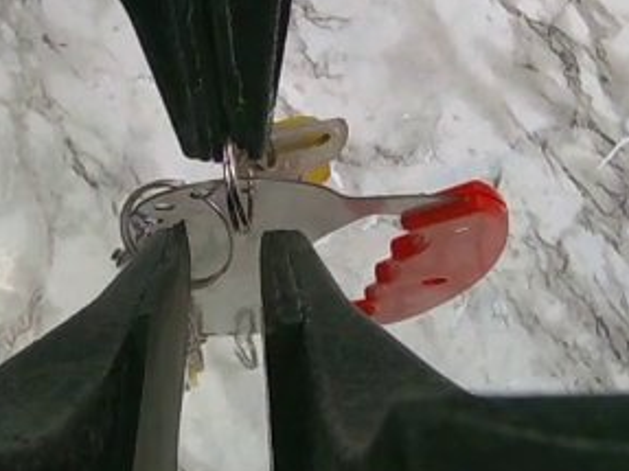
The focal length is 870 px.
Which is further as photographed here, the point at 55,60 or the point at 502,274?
the point at 55,60

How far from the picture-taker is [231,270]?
0.565 feet

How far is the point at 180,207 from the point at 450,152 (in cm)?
26.2

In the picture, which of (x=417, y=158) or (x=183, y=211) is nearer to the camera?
(x=183, y=211)

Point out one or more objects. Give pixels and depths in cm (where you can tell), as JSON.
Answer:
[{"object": "yellow-headed key", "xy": [305, 143], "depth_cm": 16.7}, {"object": "red-headed key", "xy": [437, 250], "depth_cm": 19.5}, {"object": "ring", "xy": [185, 220]}]

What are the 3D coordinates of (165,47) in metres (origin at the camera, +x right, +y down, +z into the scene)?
(-0.022, -0.027, 0.122)

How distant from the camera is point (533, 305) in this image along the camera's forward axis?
38.7 centimetres

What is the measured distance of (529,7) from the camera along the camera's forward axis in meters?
0.431

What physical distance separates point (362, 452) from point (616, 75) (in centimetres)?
41.1

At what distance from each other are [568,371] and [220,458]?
151 millimetres

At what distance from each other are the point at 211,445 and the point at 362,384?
0.978 ft

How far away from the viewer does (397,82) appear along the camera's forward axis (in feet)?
1.370

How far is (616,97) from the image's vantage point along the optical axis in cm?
41.6

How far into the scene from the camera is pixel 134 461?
0.261ft

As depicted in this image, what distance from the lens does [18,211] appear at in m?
0.397

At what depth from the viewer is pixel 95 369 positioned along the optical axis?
0.281ft

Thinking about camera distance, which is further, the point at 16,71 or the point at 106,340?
the point at 16,71

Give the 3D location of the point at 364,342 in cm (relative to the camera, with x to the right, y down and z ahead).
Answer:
(0.5, 1.1, 9.5)
